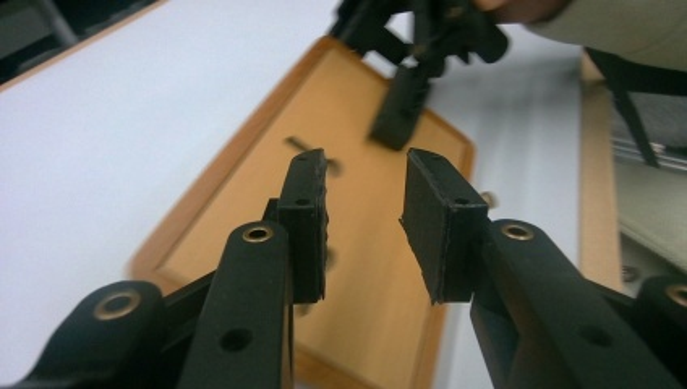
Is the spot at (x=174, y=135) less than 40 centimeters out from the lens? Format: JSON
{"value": true}
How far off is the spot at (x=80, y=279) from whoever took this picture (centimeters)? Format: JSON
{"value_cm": 20.1}
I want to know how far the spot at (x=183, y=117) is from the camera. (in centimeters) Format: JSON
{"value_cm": 30.5}
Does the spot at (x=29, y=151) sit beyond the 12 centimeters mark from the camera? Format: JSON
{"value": true}
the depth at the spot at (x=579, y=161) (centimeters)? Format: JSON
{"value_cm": 24.5}
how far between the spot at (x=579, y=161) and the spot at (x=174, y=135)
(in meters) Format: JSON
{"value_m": 0.309}
